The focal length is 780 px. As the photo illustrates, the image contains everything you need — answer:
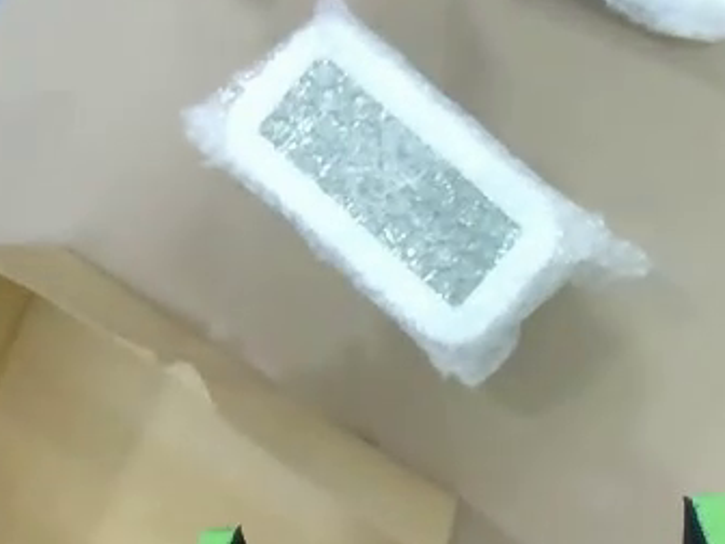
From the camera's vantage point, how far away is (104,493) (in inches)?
15.46

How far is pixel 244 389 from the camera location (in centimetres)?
34.3

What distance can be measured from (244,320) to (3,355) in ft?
0.455

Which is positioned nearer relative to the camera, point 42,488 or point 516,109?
point 516,109

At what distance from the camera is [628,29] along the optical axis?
336mm

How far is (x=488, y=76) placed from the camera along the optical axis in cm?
35.0

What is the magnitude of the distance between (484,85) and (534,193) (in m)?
0.081

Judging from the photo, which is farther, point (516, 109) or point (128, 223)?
point (128, 223)

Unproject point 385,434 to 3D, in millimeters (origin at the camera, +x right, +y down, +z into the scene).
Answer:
(10, 77, 365)

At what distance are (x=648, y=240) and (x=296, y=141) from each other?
16.2 cm

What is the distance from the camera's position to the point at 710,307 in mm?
332

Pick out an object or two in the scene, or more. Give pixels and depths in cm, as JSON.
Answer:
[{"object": "cardboard box", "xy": [87, 452], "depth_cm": 39.4}]

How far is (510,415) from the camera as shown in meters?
0.352

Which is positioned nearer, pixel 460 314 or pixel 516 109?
pixel 460 314

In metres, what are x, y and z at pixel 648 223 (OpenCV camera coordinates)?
(0.128, -0.023, 0.337)

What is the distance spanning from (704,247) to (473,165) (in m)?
0.121

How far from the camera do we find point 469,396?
35.6 centimetres

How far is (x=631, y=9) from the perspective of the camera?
1.002 ft
